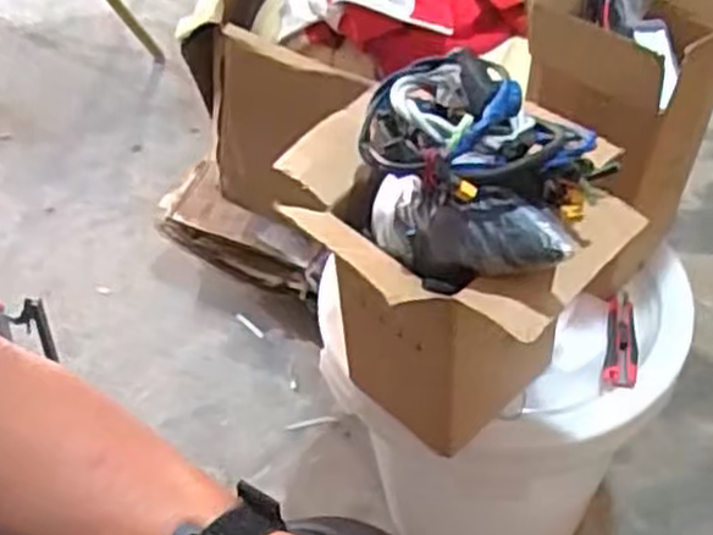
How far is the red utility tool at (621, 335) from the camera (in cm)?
106.3
